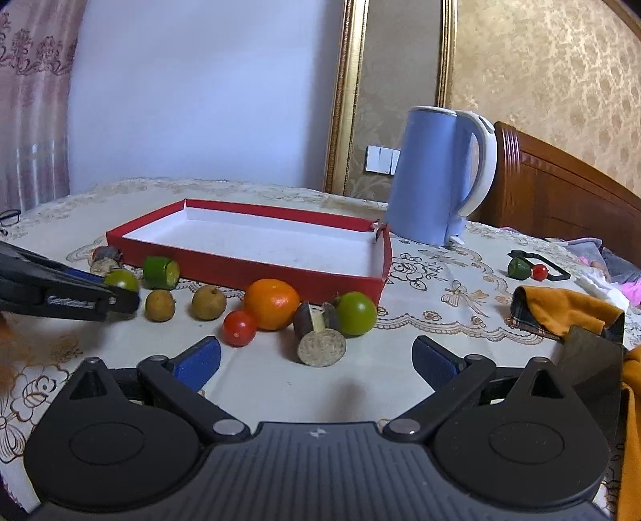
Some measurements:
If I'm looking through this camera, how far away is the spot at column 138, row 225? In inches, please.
13.8 in.
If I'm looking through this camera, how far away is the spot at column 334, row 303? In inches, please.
9.3 in.
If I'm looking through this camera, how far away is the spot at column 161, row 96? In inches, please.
36.9 in.
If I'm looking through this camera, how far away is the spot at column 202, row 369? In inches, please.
4.3 in.
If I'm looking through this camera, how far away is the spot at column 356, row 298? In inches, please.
8.9 in.
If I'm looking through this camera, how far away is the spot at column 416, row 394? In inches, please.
7.0 in.
